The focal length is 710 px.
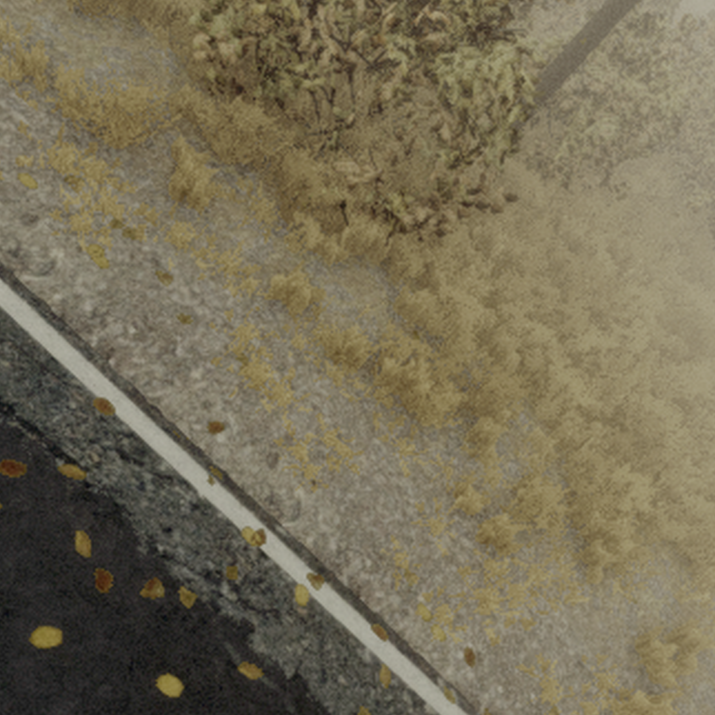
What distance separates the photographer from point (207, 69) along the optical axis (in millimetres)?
7321

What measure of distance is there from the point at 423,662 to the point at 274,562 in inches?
54.8

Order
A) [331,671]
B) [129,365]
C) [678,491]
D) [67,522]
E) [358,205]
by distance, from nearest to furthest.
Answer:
[67,522] < [331,671] < [129,365] < [358,205] < [678,491]

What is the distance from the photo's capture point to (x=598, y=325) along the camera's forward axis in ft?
29.4

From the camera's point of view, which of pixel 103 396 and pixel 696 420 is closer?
pixel 103 396

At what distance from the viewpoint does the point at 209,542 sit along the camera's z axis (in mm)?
4541

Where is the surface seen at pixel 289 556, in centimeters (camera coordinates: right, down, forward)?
(-47, 141, 484)

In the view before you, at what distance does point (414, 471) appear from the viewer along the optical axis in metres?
6.17

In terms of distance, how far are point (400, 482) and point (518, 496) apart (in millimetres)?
1211

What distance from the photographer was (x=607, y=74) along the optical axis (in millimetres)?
9749

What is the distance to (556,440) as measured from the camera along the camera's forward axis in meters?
7.29

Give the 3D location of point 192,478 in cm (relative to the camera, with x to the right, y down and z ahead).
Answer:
(-112, 85, 476)

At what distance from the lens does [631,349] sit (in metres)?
9.17

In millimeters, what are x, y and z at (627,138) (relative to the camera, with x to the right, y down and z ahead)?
(4024, -3148, 11060)

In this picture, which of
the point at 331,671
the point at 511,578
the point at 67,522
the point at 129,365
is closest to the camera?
the point at 67,522

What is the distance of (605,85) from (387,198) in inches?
135

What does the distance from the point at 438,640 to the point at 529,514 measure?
5.39 ft

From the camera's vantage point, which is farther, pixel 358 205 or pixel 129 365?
pixel 358 205

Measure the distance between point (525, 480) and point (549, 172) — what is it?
5188 mm

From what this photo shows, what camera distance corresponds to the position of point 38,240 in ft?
17.5

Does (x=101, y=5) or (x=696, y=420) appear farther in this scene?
(x=696, y=420)

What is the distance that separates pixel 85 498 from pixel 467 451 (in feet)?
11.9

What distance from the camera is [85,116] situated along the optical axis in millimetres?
5947
